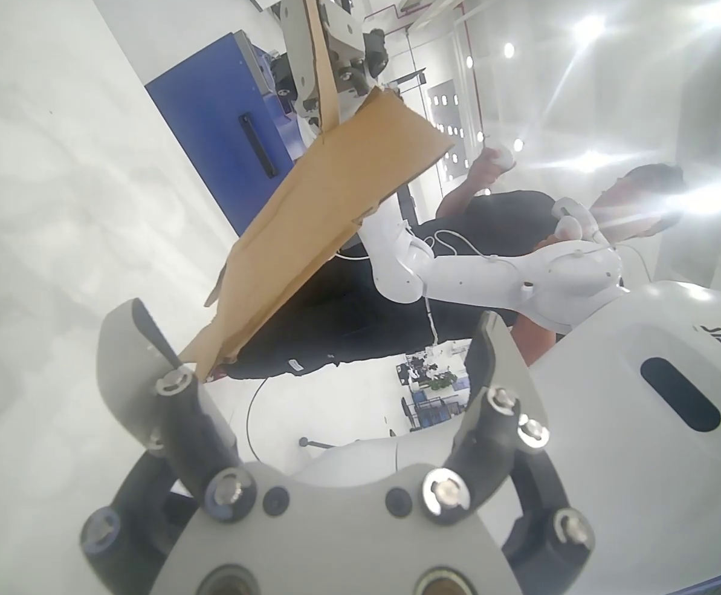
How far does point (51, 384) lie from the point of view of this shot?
Roughly 20.4 centimetres.
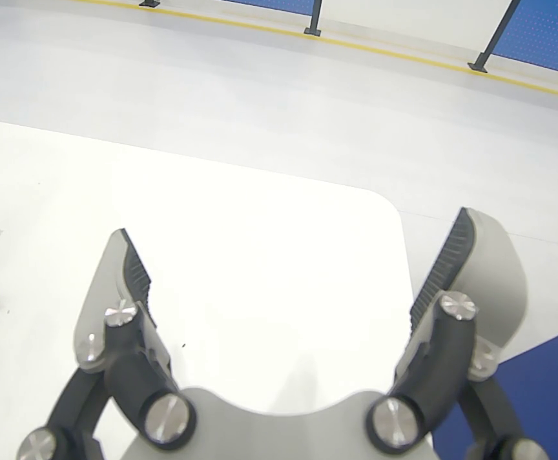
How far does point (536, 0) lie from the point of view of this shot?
Roughly 204.6 centimetres.
